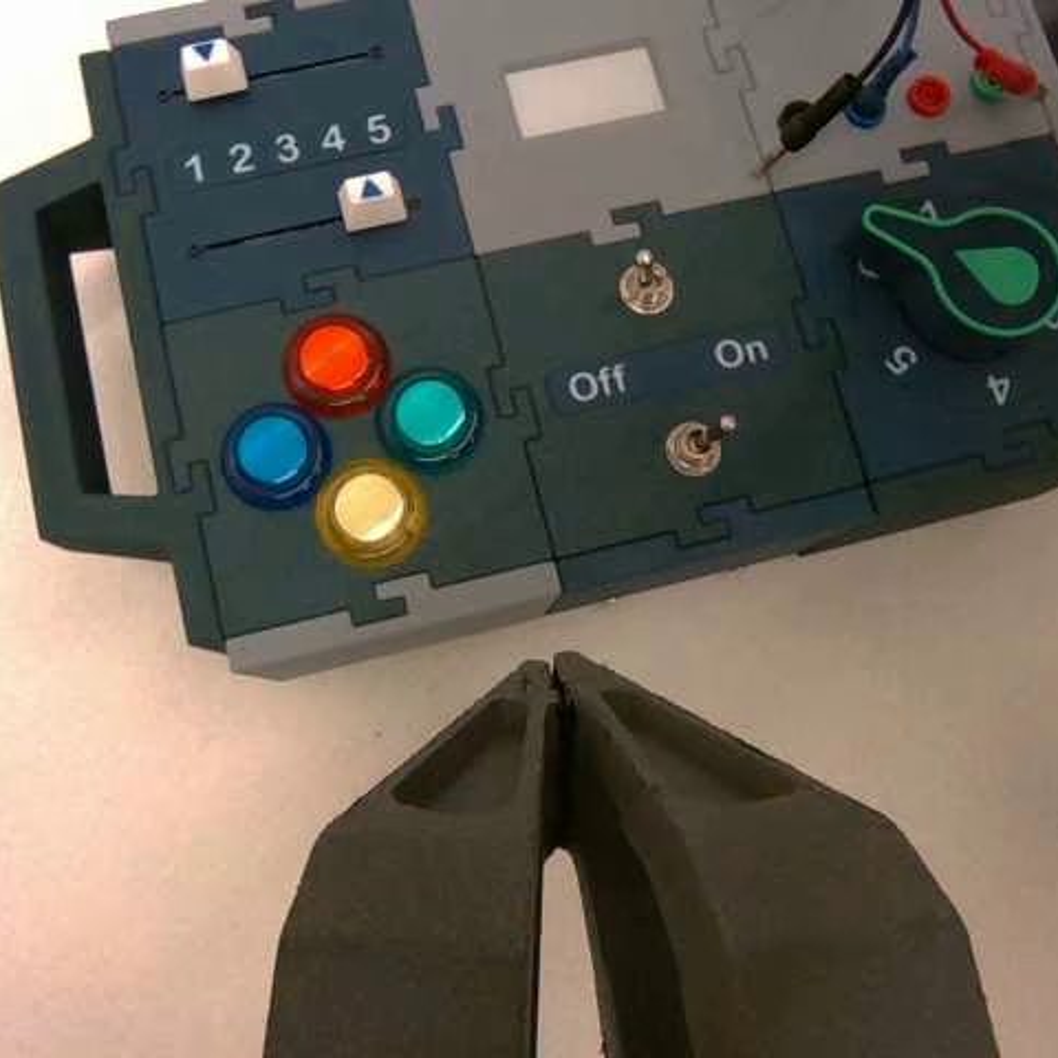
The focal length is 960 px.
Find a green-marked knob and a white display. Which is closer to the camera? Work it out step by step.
Green-marked knob: at (968, 270), depth ≈ 28.1 cm
White display: at (585, 93), depth ≈ 31.0 cm
Compare the depths: 28.1 < 31.0
Answer: green-marked knob
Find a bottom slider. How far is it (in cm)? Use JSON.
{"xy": [375, 199], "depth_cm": 28.5}
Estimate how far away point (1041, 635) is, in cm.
37.0
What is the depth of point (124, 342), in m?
0.375
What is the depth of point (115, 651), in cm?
35.6
